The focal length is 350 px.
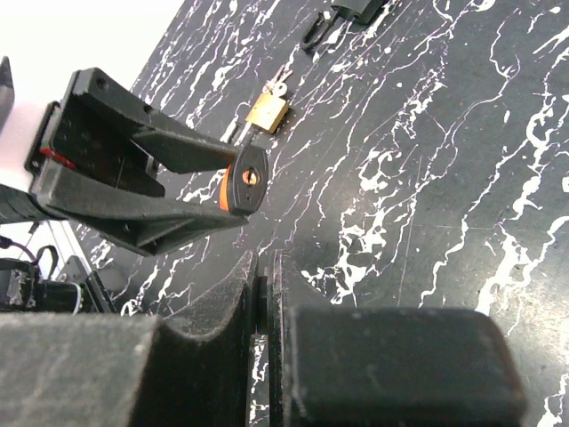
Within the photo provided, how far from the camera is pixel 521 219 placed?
24.2cm

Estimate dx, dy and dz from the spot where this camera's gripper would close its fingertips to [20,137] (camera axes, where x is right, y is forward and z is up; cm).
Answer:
(-13.8, 4.2, 6.1)

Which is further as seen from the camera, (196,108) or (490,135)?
(196,108)

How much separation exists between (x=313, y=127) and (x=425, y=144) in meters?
0.125

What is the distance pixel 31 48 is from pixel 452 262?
0.715 m

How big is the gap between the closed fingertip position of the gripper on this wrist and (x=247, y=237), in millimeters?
236

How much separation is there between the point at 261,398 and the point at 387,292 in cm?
14.9

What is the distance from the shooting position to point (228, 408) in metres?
0.070

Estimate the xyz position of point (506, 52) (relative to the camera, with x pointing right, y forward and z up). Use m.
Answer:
(0.183, 0.286, 0.135)

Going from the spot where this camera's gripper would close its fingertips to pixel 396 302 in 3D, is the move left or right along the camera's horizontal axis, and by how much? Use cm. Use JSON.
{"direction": "right", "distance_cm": 9.5}

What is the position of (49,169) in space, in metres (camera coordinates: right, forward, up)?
(-0.128, 0.188, 0.026)

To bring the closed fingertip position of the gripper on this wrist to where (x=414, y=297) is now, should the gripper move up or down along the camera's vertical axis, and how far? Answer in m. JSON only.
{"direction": "down", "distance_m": 0.045}

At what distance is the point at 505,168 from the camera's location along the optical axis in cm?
25.9

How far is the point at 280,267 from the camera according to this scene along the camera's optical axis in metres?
0.117

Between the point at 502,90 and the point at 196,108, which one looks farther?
the point at 196,108

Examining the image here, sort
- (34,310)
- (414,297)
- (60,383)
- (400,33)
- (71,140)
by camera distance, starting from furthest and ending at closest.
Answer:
(34,310), (400,33), (414,297), (71,140), (60,383)

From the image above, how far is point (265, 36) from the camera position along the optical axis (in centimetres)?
48.4

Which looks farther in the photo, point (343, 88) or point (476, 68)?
point (343, 88)

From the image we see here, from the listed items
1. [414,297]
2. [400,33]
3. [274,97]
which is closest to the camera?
[414,297]

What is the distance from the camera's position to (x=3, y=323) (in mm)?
33

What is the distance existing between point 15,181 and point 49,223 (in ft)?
1.999

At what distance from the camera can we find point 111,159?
235 mm

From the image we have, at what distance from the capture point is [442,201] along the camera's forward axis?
27.7 cm

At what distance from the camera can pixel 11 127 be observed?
0.189m

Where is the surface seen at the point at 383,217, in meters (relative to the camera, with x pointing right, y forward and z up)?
(0.085, 0.301, -0.001)

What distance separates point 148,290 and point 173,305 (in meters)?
0.058
